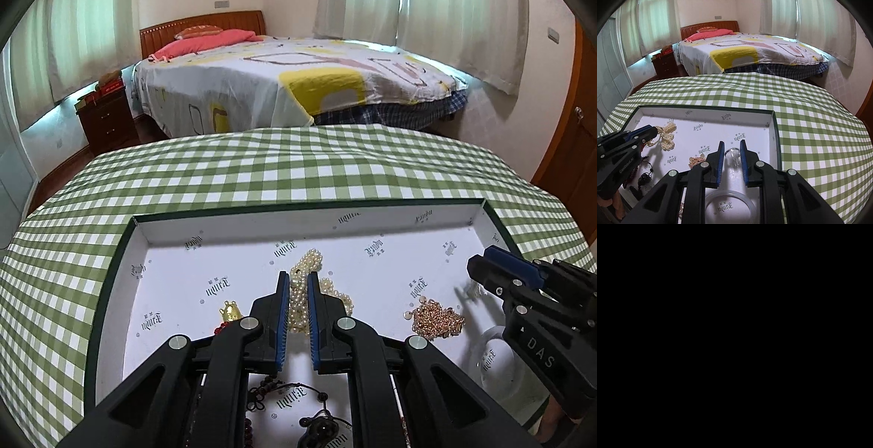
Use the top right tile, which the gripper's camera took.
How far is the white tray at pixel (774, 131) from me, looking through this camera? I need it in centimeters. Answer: 14.0 cm
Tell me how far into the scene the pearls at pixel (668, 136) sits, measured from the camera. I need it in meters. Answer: 0.171 m
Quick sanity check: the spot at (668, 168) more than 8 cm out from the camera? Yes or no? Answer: yes
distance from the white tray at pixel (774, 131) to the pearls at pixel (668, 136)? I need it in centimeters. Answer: 18.2 cm
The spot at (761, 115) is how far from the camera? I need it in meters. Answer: 0.165 m
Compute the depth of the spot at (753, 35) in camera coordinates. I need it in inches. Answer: 51.2 in
